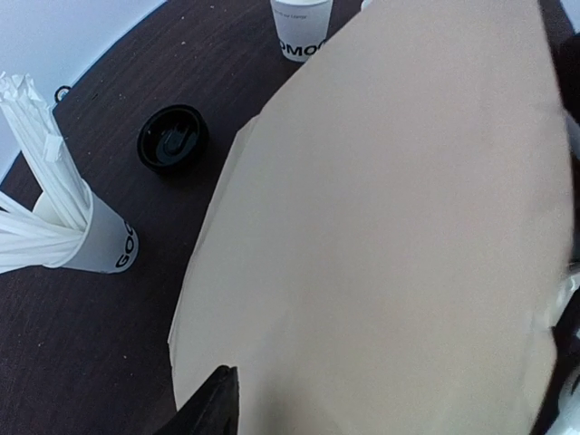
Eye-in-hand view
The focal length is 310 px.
Of the spot at pixel x=117, y=63 and the spot at pixel x=41, y=275, the more remote from the camera is the spot at pixel x=117, y=63.
The z-distance from the camera to the lidless white cup seen at x=301, y=27 is 13 inches.
Measured from the camera, the farther of the loose black lid seen at x=172, y=137 and the spot at pixel x=113, y=41 is the spot at pixel x=113, y=41.
